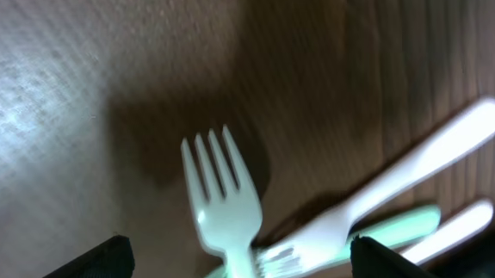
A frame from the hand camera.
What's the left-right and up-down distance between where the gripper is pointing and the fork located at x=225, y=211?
Left 4 mm, up 4 mm.

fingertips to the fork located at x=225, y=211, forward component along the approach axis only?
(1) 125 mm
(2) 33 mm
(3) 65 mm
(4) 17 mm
(4)

